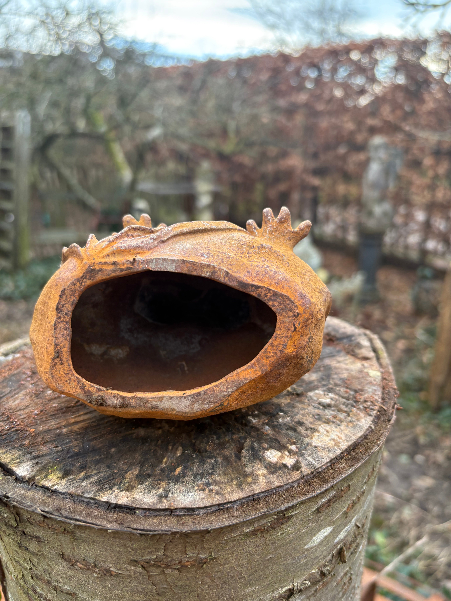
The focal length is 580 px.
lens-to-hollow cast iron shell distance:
25.7 centimetres
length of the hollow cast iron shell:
13.6 centimetres
